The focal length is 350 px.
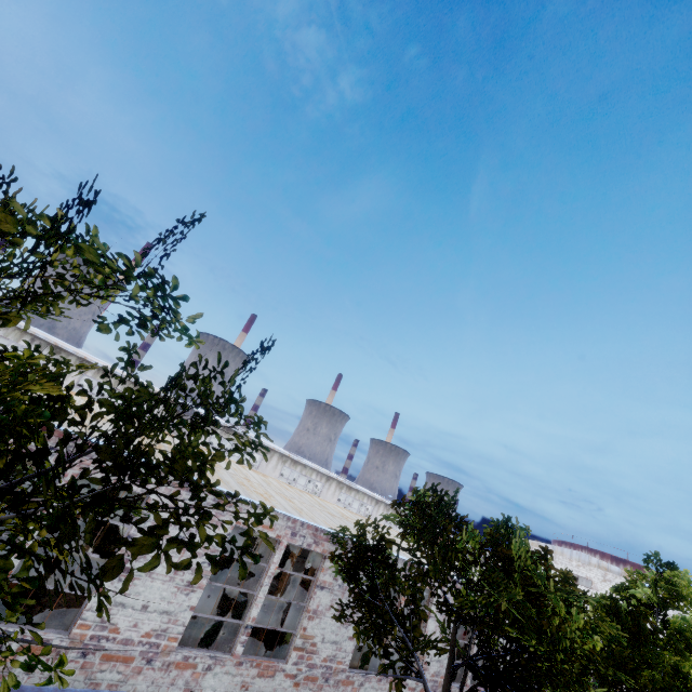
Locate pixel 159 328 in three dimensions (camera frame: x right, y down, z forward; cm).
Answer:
(-266, -25, 493)

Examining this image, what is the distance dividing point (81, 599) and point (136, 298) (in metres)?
13.1

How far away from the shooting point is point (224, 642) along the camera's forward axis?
11.9m

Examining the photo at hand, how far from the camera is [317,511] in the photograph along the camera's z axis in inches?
557

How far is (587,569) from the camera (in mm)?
44906

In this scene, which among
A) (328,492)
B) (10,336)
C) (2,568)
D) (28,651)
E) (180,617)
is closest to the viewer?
(28,651)

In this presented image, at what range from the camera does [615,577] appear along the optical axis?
42.6 m

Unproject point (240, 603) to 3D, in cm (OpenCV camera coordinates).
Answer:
(-376, 921, 1235)

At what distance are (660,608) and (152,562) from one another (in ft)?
88.3

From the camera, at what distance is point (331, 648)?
1166cm

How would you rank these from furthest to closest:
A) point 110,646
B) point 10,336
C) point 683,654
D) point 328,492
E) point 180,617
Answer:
point 328,492 > point 10,336 > point 683,654 > point 180,617 > point 110,646

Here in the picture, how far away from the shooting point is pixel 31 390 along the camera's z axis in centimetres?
296

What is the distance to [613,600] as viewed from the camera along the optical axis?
525 inches

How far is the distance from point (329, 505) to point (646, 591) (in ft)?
54.6

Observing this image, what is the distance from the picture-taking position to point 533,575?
25.5 ft

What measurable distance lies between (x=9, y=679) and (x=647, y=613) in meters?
20.0

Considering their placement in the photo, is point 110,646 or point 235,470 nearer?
point 110,646

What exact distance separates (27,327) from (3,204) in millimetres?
2053

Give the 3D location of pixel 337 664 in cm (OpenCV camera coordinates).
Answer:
(-28, 1081, 1175)

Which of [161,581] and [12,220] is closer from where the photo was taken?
[12,220]

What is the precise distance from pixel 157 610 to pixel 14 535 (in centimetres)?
752

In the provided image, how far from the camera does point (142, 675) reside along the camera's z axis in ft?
28.0

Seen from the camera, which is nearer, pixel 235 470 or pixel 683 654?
pixel 235 470
